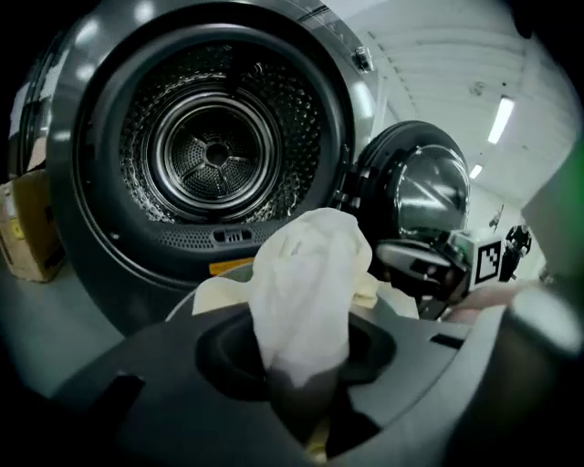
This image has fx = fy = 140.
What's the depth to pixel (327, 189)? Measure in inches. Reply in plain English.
Pixel (327, 189) lies at roughly 11.6 inches from the camera.
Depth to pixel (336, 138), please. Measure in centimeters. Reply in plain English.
The estimated depth of pixel (336, 138) from the camera is 23.9 centimeters.
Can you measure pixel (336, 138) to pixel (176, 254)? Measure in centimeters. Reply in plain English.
The 3D distance between pixel (336, 138) and pixel (176, 254) comes to 35.5 centimeters.
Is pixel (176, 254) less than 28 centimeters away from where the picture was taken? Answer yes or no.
Yes
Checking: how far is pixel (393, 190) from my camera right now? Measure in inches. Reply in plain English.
The depth of pixel (393, 190) is 9.0 inches.
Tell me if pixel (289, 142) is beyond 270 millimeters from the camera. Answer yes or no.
Yes
